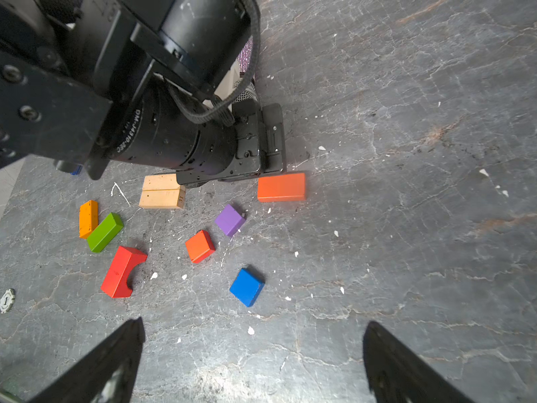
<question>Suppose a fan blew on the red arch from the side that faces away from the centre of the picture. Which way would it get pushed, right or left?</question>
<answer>right</answer>
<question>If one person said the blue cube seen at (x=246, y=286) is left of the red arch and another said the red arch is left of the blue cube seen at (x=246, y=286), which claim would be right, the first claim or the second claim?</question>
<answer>the second claim</answer>
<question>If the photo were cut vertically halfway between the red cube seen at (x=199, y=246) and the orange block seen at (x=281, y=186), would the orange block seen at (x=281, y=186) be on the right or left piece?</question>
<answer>right</answer>
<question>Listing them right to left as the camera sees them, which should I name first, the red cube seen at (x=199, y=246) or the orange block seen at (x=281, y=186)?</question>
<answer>the orange block</answer>
